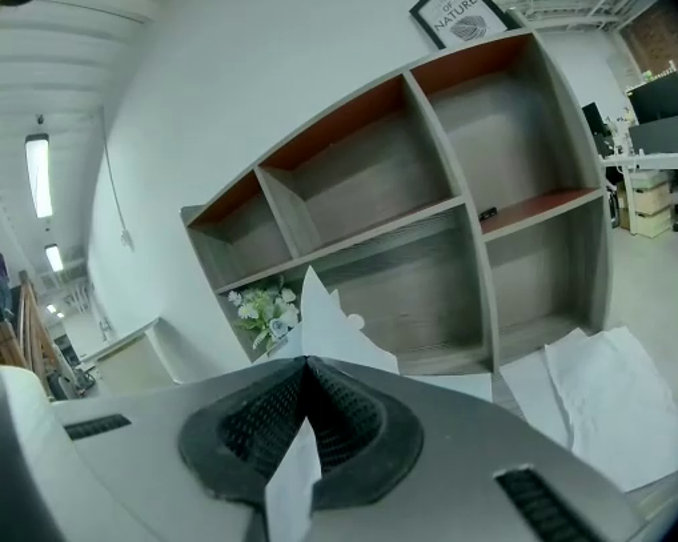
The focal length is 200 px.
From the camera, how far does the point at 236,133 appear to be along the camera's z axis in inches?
18.06

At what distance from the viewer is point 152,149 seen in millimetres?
590

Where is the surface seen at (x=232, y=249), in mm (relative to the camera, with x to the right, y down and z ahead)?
(-346, -68, 594)

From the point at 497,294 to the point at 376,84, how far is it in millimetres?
479

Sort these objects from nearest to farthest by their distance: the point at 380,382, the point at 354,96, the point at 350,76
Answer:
the point at 380,382
the point at 354,96
the point at 350,76

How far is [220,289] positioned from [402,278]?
0.481 metres

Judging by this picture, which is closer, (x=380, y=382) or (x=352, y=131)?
(x=380, y=382)

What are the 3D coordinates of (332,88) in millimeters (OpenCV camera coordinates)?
(-3, -412, 356)

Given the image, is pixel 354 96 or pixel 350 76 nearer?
pixel 354 96

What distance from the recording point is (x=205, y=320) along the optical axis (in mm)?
803

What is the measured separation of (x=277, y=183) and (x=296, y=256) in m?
0.166

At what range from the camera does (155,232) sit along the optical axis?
29.56 inches

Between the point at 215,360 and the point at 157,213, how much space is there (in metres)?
0.806

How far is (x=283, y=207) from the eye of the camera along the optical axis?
1.259 feet

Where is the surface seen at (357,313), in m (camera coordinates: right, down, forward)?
(0.051, 0.114, 0.534)

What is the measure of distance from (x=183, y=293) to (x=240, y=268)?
497mm

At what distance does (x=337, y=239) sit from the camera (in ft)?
1.567

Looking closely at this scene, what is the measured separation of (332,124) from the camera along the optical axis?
1.031 feet

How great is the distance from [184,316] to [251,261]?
26.40 inches

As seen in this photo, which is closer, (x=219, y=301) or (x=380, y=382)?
(x=380, y=382)

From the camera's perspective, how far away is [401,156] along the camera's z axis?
14.79 inches

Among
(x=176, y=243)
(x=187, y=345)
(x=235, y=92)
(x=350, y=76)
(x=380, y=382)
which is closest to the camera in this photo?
(x=380, y=382)

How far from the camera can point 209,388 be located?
67 mm
